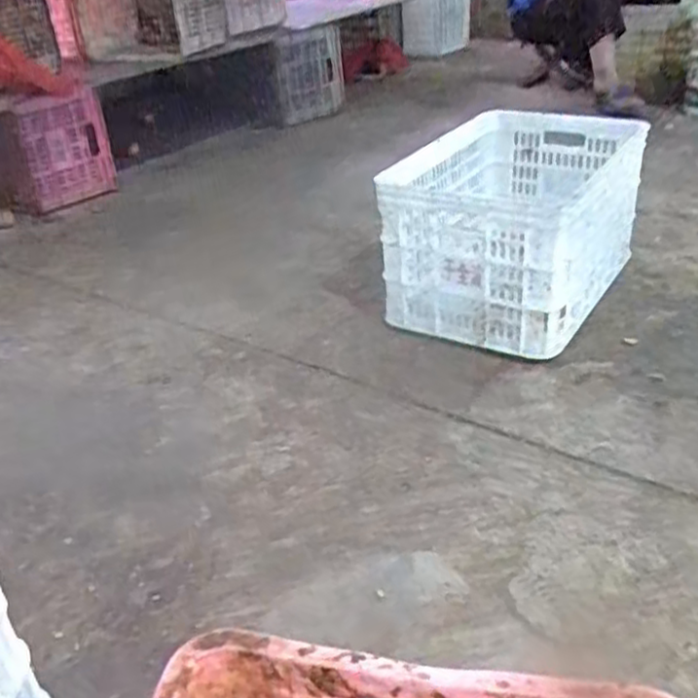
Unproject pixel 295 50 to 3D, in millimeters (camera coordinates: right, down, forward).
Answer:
(-174, -970, 2425)

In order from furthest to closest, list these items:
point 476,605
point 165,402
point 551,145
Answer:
point 551,145
point 165,402
point 476,605

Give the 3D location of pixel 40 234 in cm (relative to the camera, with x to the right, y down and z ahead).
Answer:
(-86.8, -32.3, 210.6)

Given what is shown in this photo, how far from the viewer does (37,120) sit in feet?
6.402

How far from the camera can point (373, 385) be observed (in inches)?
50.92

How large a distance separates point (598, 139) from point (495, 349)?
21.62 inches

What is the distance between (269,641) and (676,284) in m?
1.183

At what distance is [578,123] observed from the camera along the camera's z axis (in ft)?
5.073

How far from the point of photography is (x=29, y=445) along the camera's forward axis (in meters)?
1.219

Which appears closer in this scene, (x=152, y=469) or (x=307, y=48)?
(x=152, y=469)

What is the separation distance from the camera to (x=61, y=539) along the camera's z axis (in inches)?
40.09

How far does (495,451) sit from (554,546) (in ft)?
0.653

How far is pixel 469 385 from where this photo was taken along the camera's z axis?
4.117 feet

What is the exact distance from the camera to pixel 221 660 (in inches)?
21.05

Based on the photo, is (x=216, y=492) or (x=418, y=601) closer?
(x=418, y=601)

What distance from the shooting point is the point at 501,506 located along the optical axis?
3.300 feet

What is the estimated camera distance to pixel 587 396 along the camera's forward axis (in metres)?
1.177

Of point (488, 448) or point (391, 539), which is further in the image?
point (488, 448)

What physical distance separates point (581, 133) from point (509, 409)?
689 mm

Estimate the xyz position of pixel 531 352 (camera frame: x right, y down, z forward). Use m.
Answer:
(0.310, 0.007, 1.270)

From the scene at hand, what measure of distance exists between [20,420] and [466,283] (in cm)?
79.0

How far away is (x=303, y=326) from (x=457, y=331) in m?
0.293

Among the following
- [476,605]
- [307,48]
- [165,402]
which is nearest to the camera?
[476,605]
